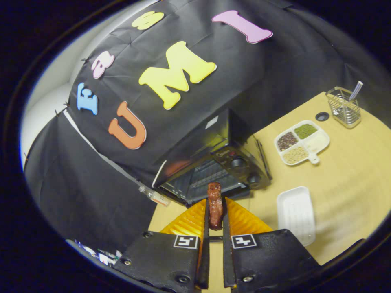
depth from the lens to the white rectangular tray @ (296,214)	17.3 cm
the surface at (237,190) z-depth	34.4 cm
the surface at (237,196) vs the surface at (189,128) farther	The surface at (189,128)
